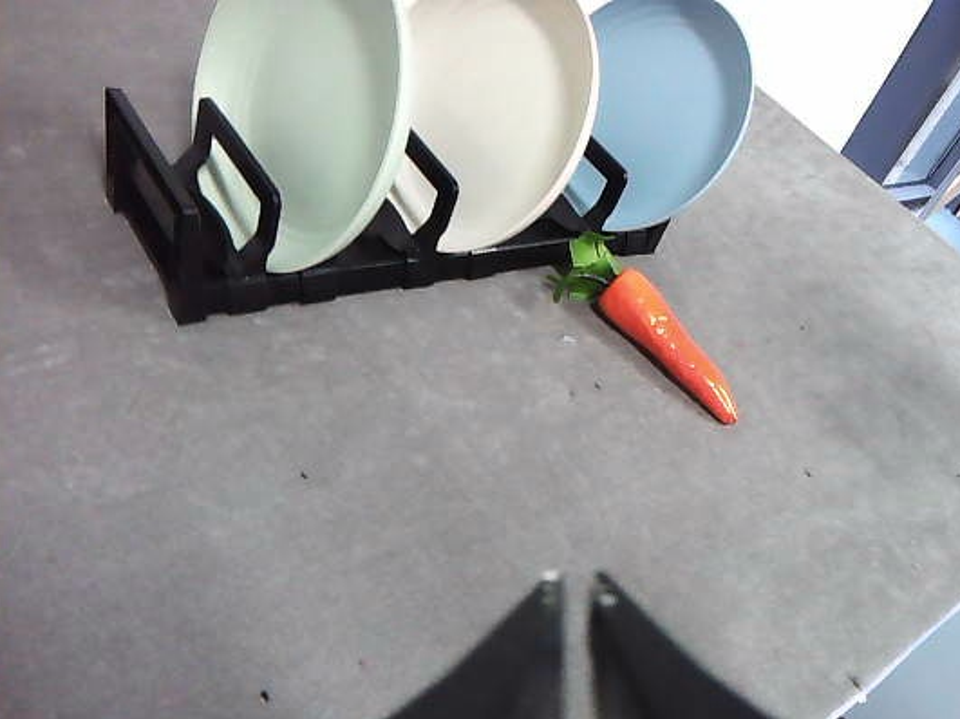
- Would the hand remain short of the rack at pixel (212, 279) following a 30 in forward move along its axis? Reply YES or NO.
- NO
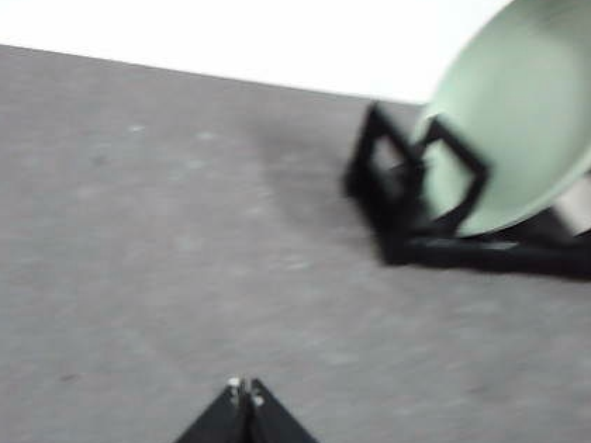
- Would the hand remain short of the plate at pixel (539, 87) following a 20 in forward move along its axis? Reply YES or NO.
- NO
